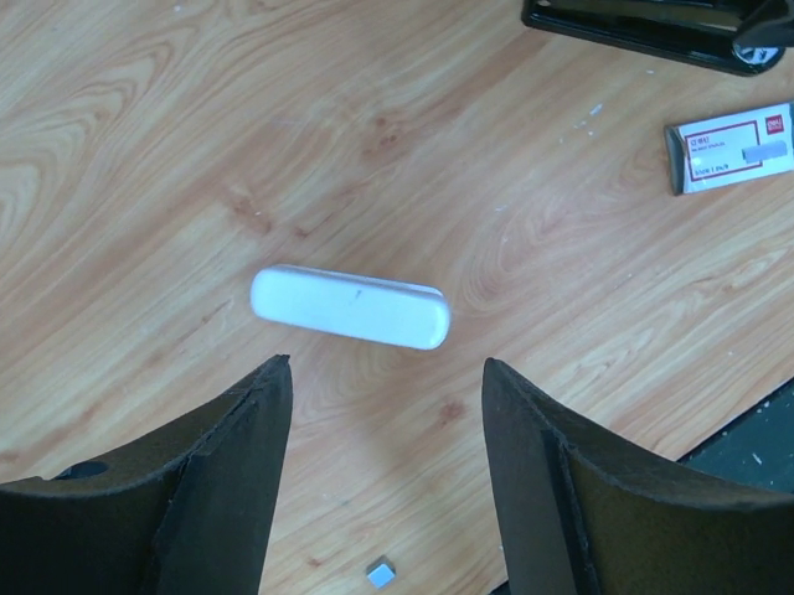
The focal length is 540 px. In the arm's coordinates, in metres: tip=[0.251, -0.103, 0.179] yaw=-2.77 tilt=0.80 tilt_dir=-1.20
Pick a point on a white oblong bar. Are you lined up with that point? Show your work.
White oblong bar: at (356, 306)
Spot straight below the gripper: (384, 314)
Offset right in the image ≈ -0.013 m
Offset up in the image ≈ 0.004 m
Image right, in the arm's axes = (cos(yaw), sin(yaw)) = (cos(-2.77), sin(-2.77)) = (-0.932, -0.363)
Image up, in the arm's axes = (-sin(yaw), cos(yaw)) = (0.363, -0.932)
Move = offset right × image right + offset up × image up = -0.013 × (-0.932, -0.363) + 0.004 × (0.363, -0.932) = (0.014, 0.001) m
Goal = tip + move = (0.251, -0.103) + (0.014, 0.001) = (0.265, -0.102) m
Distance to move = √(0.014² + 0.001²) = 0.014 m
Lined up (within 0.02 m)? 0.014 < 0.02, so yes
